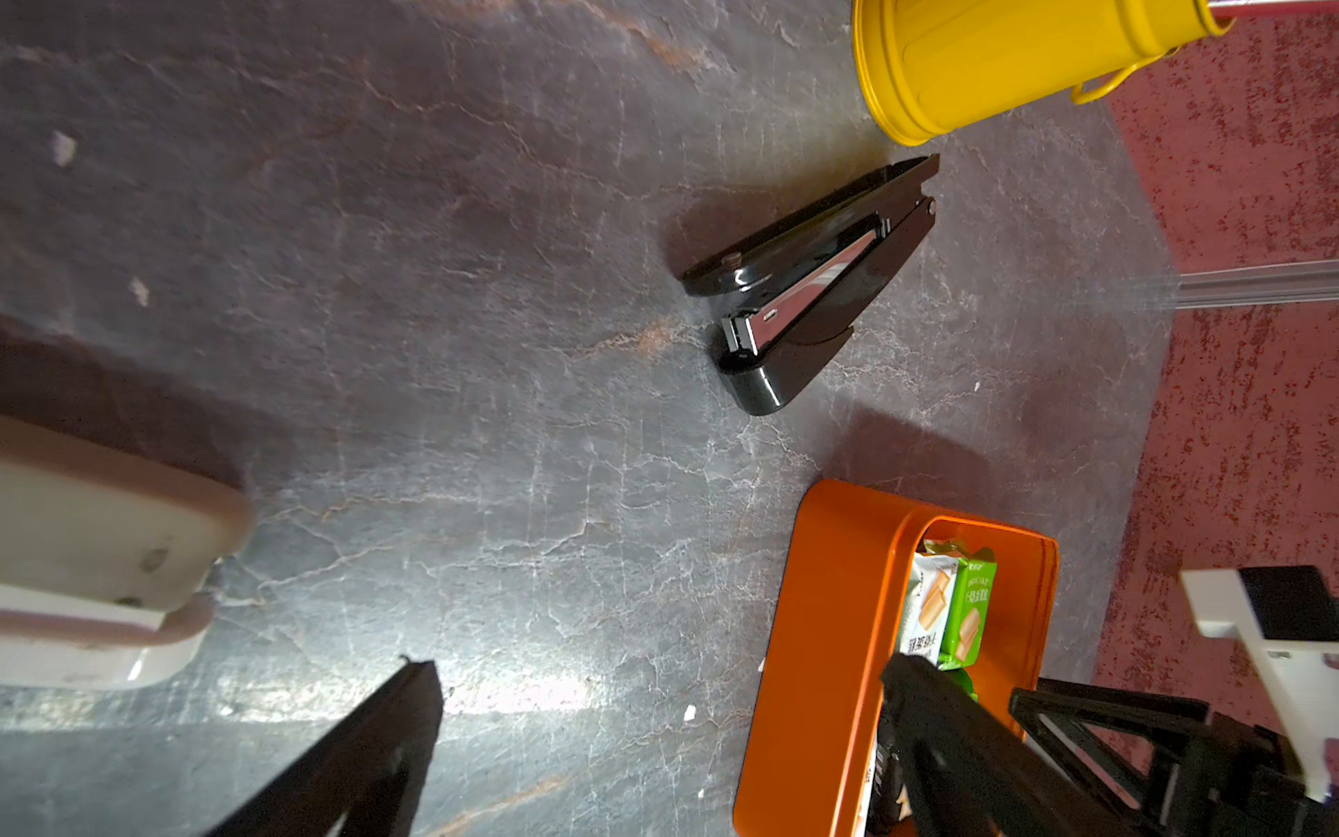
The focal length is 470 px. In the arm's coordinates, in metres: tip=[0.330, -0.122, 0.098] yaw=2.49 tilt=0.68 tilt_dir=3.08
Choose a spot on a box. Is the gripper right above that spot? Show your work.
Box: pixel (833, 616)
Going straight down, the gripper lands at: (528, 543)
Gap right in the picture ≈ 0.132 m
Gap up in the picture ≈ -0.051 m
Picture right, in the arm's axes = (cos(yaw), sin(yaw)) = (cos(2.49), sin(2.49)) = (-0.795, 0.606)
Picture up, in the arm's axes = (-sin(yaw), cos(yaw)) = (-0.606, -0.795)
Move = gap right · picture right + gap up · picture up = 0.132 · (-0.795, 0.606) + (-0.051) · (-0.606, -0.795) = (-0.074, 0.121) m
Goal = tip + move = (0.330, -0.122) + (-0.074, 0.121) = (0.256, -0.001) m
Distance to move = √((-0.074)² + 0.121²) = 0.142 m
Lined up (within 0.02 m)? 0.142 ≥ 0.02, so no
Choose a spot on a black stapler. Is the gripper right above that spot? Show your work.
Black stapler: pixel (805, 290)
Going straight down, the gripper lands at: (528, 543)
Gap right in the picture ≈ 0.114 m
Gap up in the picture ≈ 0.088 m
Picture right, in the arm's axes = (cos(yaw), sin(yaw)) = (cos(2.49), sin(2.49)) = (-0.795, 0.606)
Picture up, in the arm's axes = (-sin(yaw), cos(yaw)) = (-0.606, -0.795)
Move = gap right · picture right + gap up · picture up = 0.114 · (-0.795, 0.606) + 0.088 · (-0.606, -0.795) = (-0.144, -0.001) m
Goal = tip + move = (0.330, -0.122) + (-0.144, -0.001) = (0.186, -0.123) m
Distance to move = √((-0.144)² + (-0.001)²) = 0.144 m
Lined up (within 0.02 m)? 0.144 ≥ 0.02, so no
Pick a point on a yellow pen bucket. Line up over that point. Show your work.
Yellow pen bucket: pixel (978, 58)
Going straight down, the gripper lands at: (528, 543)
Gap right in the picture ≈ 0.184 m
Gap up in the picture ≈ 0.181 m
Picture right, in the arm's axes = (cos(yaw), sin(yaw)) = (cos(2.49), sin(2.49)) = (-0.795, 0.606)
Picture up, in the arm's axes = (-sin(yaw), cos(yaw)) = (-0.606, -0.795)
Move = gap right · picture right + gap up · picture up = 0.184 · (-0.795, 0.606) + 0.181 · (-0.606, -0.795) = (-0.256, -0.032) m
Goal = tip + move = (0.330, -0.122) + (-0.256, -0.032) = (0.074, -0.154) m
Distance to move = √((-0.256)² + (-0.032)²) = 0.258 m
Lined up to begin with (within 0.02 m)? 0.258 ≥ 0.02, so no
